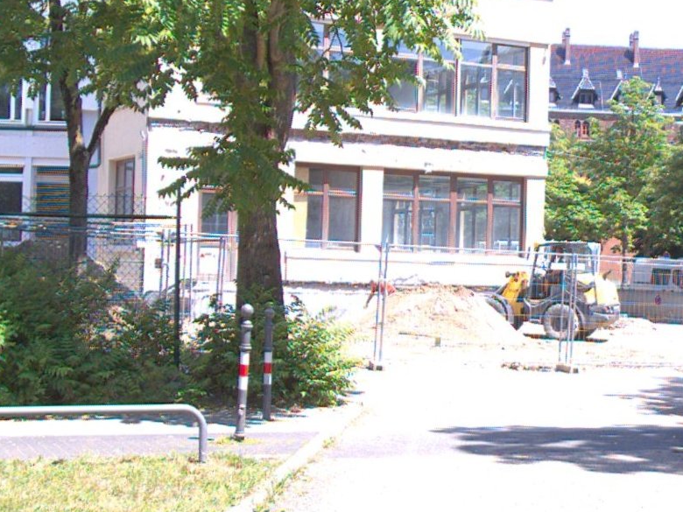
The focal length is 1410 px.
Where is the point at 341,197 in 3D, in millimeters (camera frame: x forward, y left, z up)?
(44085, 13, 1737)

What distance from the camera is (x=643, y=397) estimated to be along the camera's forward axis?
18.9 metres

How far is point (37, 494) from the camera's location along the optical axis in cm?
836

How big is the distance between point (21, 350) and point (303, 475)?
4.94m

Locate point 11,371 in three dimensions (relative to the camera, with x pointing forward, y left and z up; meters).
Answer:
(13.86, 3.10, -1.05)

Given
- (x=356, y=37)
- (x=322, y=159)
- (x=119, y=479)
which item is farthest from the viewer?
(x=322, y=159)

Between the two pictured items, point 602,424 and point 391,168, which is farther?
point 391,168

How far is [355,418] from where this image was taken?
14257mm

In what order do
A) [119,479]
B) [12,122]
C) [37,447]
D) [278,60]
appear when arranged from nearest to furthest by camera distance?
[119,479]
[37,447]
[278,60]
[12,122]

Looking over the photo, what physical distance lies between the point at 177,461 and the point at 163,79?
274 inches

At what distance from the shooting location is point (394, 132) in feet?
145

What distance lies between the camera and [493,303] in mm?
36925

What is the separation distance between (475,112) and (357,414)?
36839mm

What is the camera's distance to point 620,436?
13.3 m

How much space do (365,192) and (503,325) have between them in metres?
10.9

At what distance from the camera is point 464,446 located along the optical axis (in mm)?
12216

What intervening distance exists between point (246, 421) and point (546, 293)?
24225mm

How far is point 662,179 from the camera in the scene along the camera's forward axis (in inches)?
2192

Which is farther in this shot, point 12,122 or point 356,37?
point 12,122

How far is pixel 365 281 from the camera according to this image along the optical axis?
44.0 m

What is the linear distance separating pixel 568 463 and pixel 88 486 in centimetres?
397

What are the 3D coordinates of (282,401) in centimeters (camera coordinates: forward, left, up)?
(1489, 61, -144)

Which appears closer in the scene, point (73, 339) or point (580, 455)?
point (580, 455)
